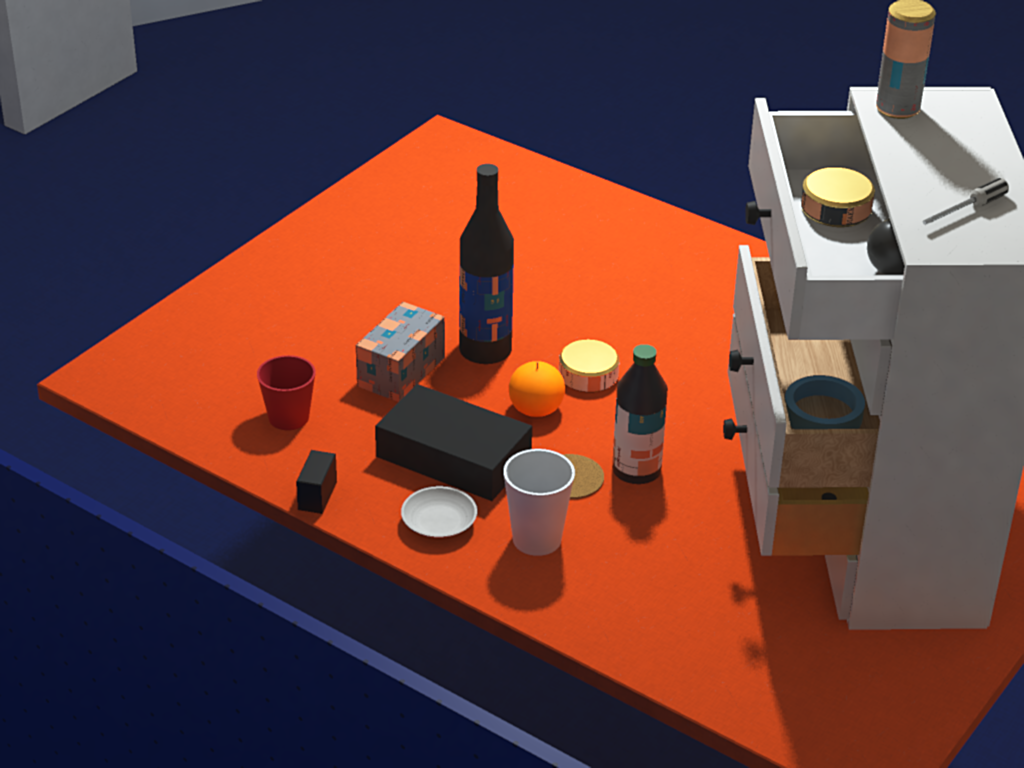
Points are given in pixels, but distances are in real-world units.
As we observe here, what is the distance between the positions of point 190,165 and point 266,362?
236.3 centimetres

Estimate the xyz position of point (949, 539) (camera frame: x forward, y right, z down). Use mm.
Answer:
(2479, 518, 184)

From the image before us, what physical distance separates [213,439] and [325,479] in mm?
215

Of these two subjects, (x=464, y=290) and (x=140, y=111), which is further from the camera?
(x=140, y=111)

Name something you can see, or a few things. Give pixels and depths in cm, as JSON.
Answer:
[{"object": "can", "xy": [837, 197], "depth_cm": 246.7}]

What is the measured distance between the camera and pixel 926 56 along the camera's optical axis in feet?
7.986

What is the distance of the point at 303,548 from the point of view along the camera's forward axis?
4.022 meters

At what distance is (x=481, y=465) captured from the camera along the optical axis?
2.716 m

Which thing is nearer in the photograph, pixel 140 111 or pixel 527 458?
pixel 527 458

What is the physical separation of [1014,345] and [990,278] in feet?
0.324

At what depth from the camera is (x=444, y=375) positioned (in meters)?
2.957

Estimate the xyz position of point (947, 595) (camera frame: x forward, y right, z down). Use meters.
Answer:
(2.535, 0.527, 0.256)

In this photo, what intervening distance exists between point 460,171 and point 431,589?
97.5 cm

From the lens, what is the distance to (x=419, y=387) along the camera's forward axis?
284.5 centimetres

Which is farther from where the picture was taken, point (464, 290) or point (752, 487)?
point (464, 290)

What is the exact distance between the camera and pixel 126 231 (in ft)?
16.000

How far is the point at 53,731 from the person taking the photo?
284.1 centimetres

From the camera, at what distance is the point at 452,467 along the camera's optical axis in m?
2.745
